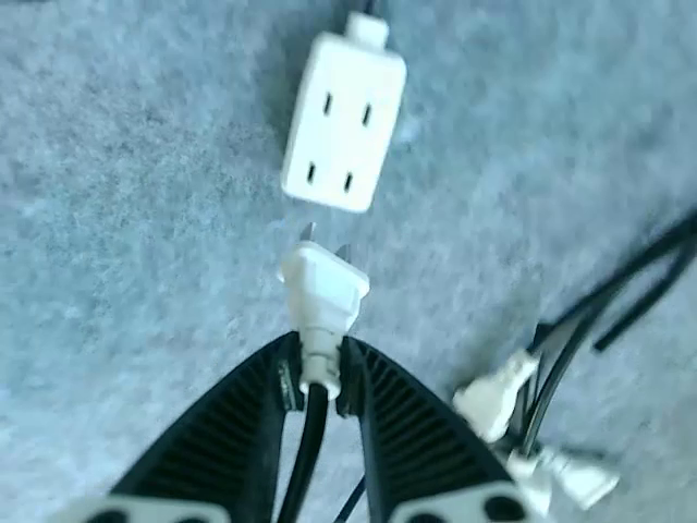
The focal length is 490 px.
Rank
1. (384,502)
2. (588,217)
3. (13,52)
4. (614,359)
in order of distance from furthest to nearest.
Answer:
(614,359) → (588,217) → (13,52) → (384,502)

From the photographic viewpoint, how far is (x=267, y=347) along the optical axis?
12.2 cm

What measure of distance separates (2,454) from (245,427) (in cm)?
20.2

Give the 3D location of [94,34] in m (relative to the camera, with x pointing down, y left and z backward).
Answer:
(-0.070, 0.081, -0.151)

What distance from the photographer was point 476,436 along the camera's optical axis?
9.2 cm

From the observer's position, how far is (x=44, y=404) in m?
0.214

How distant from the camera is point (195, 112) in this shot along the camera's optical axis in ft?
0.534

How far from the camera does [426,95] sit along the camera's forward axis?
16.3 centimetres

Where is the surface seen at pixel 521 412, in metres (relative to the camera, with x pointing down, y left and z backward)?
(0.067, -0.072, -0.221)

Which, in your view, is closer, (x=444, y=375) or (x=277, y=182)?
(x=277, y=182)

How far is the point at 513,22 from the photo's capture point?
15.4 centimetres

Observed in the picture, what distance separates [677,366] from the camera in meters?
0.219

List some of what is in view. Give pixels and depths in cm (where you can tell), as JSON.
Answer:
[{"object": "white socket block", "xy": [343, 120], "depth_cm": 14.8}, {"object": "white two-prong plug", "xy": [322, 286]}]

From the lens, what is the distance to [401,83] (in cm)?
14.6

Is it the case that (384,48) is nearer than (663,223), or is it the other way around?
(384,48)

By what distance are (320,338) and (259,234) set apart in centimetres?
7.0

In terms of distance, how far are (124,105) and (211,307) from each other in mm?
80

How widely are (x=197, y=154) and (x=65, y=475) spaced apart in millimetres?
174
